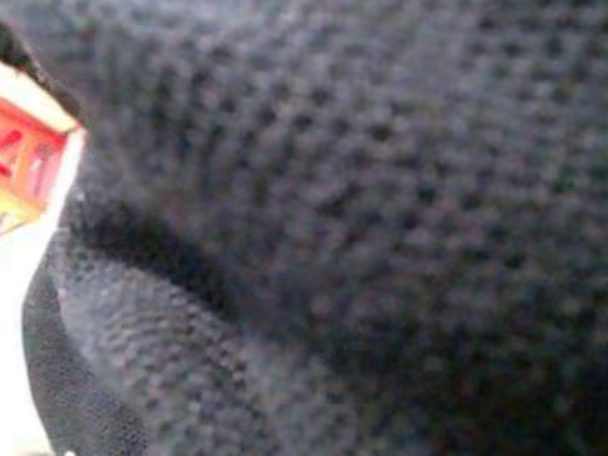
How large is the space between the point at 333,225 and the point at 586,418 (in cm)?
3.0

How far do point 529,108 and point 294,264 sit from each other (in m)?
0.025

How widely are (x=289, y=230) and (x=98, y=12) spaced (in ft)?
0.090

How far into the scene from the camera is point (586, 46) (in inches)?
2.12

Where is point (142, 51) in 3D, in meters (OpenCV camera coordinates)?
(-0.015, -0.016, 0.062)

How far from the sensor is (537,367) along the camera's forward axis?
0.062 meters

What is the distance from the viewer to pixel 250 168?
61mm

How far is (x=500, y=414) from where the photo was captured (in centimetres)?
6.5

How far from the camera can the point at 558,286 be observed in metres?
0.058

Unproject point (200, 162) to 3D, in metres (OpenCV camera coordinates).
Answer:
(-0.010, -0.006, 0.064)

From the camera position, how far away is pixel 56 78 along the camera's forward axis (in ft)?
0.230

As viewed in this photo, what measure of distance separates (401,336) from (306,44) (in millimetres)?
28

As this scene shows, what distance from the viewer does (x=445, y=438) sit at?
6.8cm

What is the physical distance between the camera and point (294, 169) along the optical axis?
0.197ft

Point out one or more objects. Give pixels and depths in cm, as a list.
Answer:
- dark knit fabric [473, 146]: 5.6 cm
